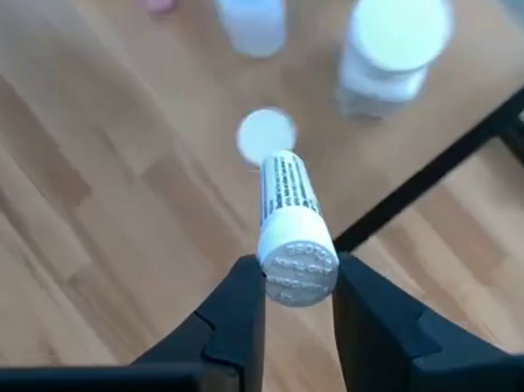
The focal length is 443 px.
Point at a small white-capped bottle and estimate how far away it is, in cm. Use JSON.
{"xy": [266, 133], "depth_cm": 20.3}
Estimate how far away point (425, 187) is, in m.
0.226
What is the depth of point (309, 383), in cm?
40.6
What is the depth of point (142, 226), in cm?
41.9
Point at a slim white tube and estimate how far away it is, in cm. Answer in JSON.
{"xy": [290, 231], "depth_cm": 10.2}
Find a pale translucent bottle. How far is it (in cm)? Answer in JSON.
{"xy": [249, 6], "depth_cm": 20.9}
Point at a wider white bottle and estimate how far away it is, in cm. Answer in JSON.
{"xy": [395, 37], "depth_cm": 17.7}
